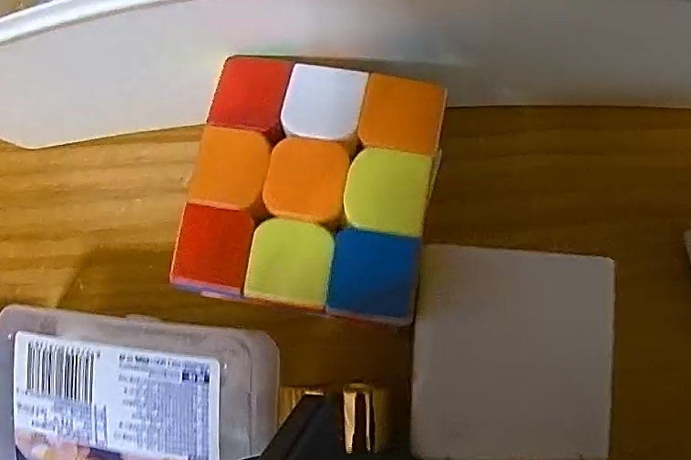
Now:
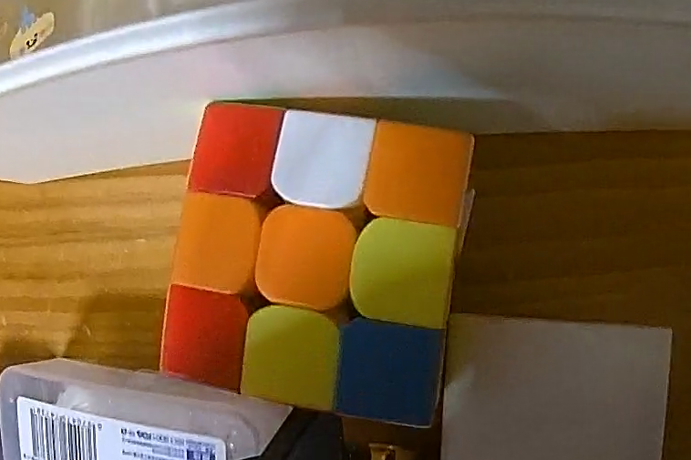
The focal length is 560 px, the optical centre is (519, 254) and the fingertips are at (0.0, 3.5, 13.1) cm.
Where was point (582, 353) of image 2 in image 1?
[535, 278]
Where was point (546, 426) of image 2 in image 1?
[506, 344]
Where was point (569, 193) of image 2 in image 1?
[525, 158]
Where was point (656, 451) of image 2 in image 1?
[607, 367]
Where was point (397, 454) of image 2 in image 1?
[371, 393]
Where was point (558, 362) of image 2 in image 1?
[515, 286]
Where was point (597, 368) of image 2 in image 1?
[549, 291]
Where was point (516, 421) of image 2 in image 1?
[480, 340]
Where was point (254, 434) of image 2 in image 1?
[250, 361]
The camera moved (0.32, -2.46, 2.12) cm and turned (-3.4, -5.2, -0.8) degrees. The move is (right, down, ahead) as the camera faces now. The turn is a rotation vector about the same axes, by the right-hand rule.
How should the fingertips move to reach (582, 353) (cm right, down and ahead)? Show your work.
In image 1: (535, 278)
Lens distortion: small
With the camera's turn undone = (535, 278) rotated by (3.4, 5.2, 0.8) degrees = (586, 245)
Parallax in y = 245 − 353 = -108 px
Pixels from centre = 245 − 254 = -9 px
Depth = (focal length × move down − pixels from centre × move ahead) ÷ parallax = (560 × (-2.46) − (-9) × 2.12) ÷ (-108) = (-1377.6 − (-19.08)) ÷ (-108) = -1358.52 ÷ (-108) = 12.6 cm
Right of the camera = (x − centre x) × depth ÷ focal length = (582 − 519) × 12.6 ÷ 560 = 1.4 cm
Down from the camera = (y − centre y) × depth ÷ focal length = (353 − 254) × 12.6 ÷ 560 = 2.2 cm
From the fingertips = (right, down, depth) − fingertips = (1.4, 2.2, 12.6) − (0.0, 3.5, 13.1) = (1.4, -1.3, -0.5) cm
If I closed now, would that point be between the fingertips? maybe
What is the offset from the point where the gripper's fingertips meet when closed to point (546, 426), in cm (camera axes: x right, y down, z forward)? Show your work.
In image 1: (506, 344)
Lens distortion: small
With the camera's turn undone = (506, 344) rotated by (3.4, 5.2, 0.8) degrees = (556, 310)
Parallax in y = 310 − 426 = -116 px
Pixels from centre = 310 − 254 = 56 px
Depth = (focal length × move down − pixels from centre × move ahead) ÷ parallax = (560 × (-2.46) − 56 × 2.12) ÷ (-116) = (-1377.6 − 118.72) ÷ (-116) = -1496.32 ÷ (-116) = 12.9 cm
Right of the camera ≈ 0.7 cm
Down from the camera ≈ 4.1 cm
From the fingertips = (right, down, depth) − fingertips = (0.7, 4.1, 12.9) − (0.0, 3.5, 13.1) = (0.7, 0.6, -0.2) cm
If I closed now, would that point be between the fingertips? yes
